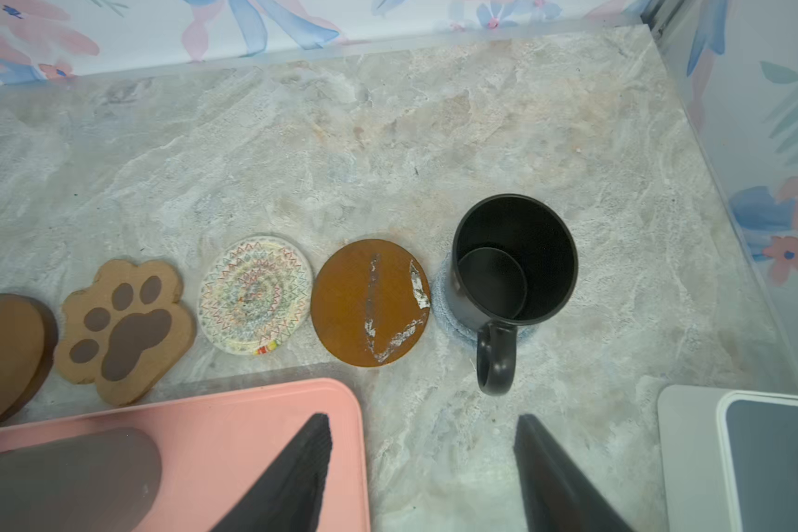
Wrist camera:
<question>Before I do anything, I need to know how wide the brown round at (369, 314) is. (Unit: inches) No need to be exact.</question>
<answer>I'd estimate 4 in.</answer>
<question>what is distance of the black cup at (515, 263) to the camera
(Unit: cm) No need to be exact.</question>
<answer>Its depth is about 29 cm.</answer>
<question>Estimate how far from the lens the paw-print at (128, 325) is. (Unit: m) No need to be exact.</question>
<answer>Somewhere near 0.29 m.</answer>
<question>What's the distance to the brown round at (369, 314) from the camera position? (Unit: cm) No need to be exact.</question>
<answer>Depth: 28 cm.</answer>
